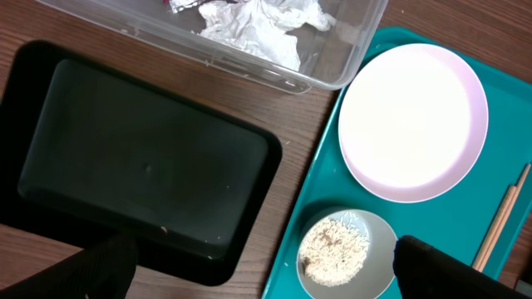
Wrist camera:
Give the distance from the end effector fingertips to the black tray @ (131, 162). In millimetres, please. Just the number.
265
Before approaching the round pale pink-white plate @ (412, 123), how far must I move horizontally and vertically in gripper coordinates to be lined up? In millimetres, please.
180 right, then 44 down
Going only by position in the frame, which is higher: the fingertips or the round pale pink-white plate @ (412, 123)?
the round pale pink-white plate @ (412, 123)
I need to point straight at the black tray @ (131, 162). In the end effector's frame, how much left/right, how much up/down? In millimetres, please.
155 left, then 77 down
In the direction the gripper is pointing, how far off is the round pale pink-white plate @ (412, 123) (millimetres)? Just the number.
243
